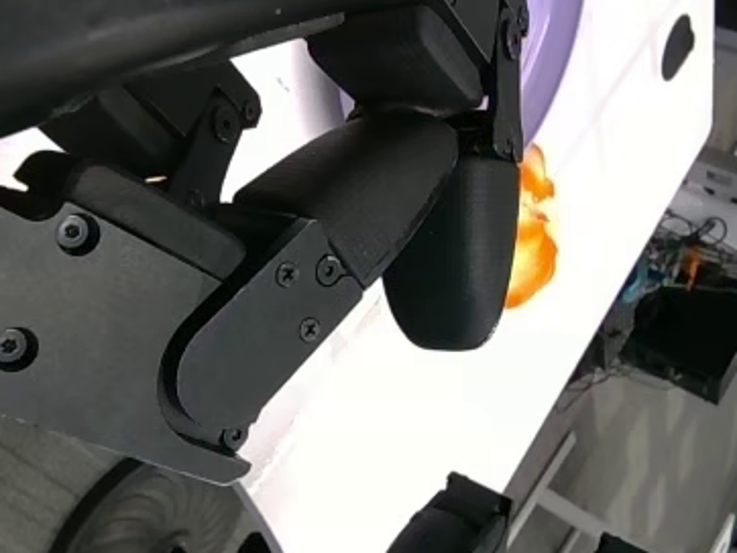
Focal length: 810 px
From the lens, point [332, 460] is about 49.1 cm away.
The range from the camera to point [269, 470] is 44.1 cm.
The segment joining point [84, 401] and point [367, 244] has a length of 4.3 cm.
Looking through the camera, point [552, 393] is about 77.4 cm away.
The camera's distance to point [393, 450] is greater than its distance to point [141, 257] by 46.2 cm.
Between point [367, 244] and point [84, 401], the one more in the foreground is point [84, 401].
